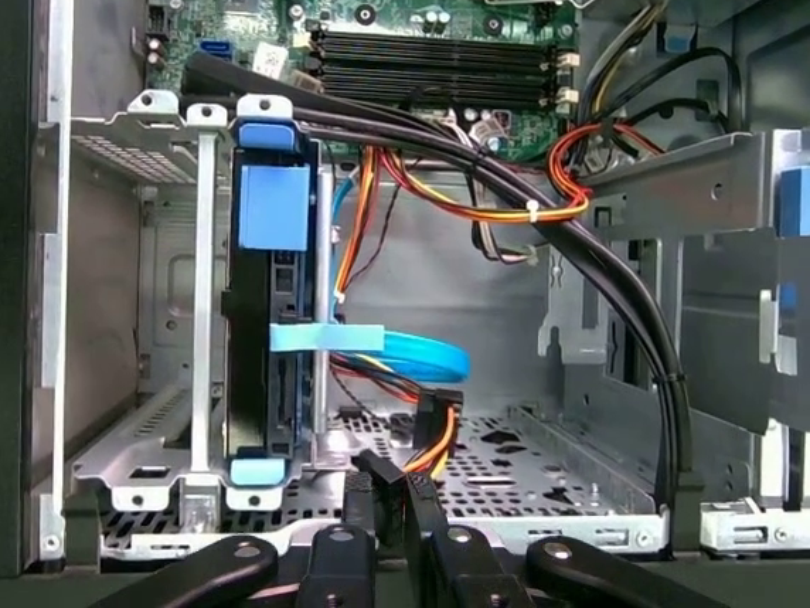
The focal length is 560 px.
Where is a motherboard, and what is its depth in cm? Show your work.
Pixel: (364, 13)
Endpoints: (147, 44), (574, 44)
Size in pixels = 574 - 147 = 427 px
Actual size ≈ 24.3 cm
Depth = focal length * actual size / size in pixels = 560 * 24.3 / 427 = 31.9 cm
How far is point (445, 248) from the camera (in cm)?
34.4
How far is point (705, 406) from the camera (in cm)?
21.6
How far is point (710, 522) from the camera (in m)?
0.180
